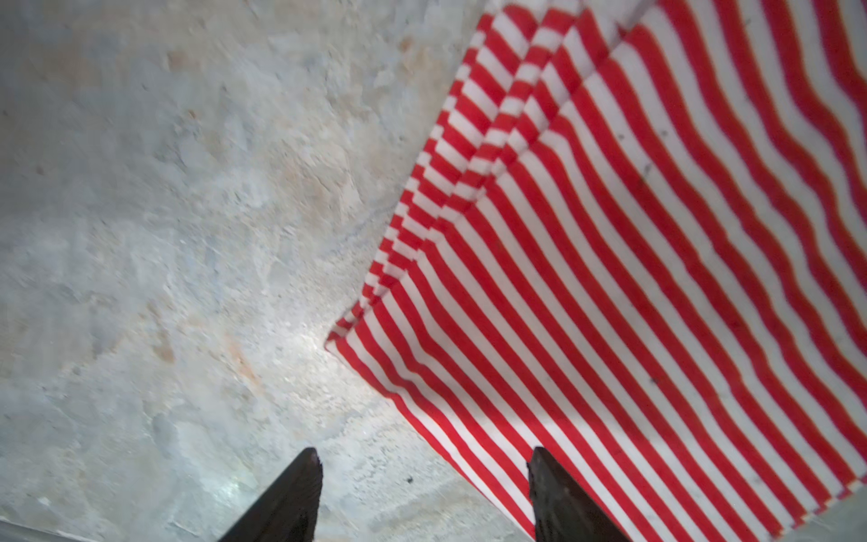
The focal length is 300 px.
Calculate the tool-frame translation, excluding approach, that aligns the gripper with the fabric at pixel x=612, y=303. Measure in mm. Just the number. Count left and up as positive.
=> -78, 29
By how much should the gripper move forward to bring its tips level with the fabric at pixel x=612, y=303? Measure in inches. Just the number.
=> 1.6
